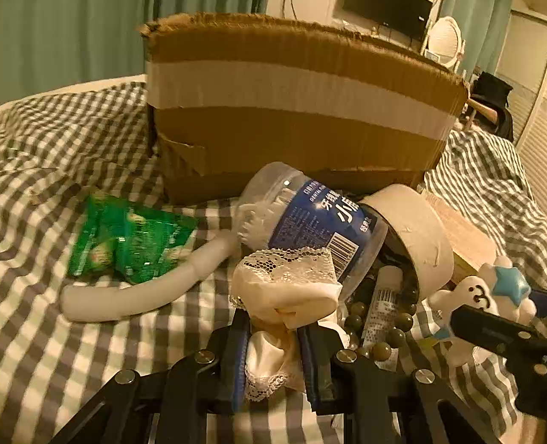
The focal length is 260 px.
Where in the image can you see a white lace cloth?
(287, 286)

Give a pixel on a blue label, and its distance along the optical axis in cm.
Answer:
(308,217), 14.7 cm

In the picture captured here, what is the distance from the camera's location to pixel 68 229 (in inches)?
6.23

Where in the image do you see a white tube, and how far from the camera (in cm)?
[146, 290], 13.7 cm

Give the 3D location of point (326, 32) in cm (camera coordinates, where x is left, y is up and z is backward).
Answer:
(-3.2, 11.8, -12.9)

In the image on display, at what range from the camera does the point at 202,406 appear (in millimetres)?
57

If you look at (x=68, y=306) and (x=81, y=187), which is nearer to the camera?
(x=68, y=306)

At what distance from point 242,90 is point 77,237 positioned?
0.476ft

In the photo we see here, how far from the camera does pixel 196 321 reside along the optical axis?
0.453ft

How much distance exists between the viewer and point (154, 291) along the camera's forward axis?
138mm

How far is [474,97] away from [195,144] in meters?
1.905

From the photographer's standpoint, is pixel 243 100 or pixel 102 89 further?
pixel 102 89

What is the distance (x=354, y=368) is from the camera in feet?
0.220

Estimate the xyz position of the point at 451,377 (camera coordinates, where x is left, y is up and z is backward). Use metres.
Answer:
(-0.127, -0.107, -0.129)

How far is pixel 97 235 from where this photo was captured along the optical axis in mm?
147

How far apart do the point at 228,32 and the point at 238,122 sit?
0.060 meters

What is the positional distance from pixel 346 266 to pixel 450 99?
7.34 inches

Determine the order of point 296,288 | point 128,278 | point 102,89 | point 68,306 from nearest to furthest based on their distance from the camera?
1. point 296,288
2. point 68,306
3. point 128,278
4. point 102,89

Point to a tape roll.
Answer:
(415, 230)

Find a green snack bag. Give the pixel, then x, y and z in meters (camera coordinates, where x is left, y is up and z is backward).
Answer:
(125,243), at (0.094, -0.012, -0.148)

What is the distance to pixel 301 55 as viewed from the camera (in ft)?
0.441

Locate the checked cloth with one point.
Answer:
(27, 333)

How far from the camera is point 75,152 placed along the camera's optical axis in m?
0.238
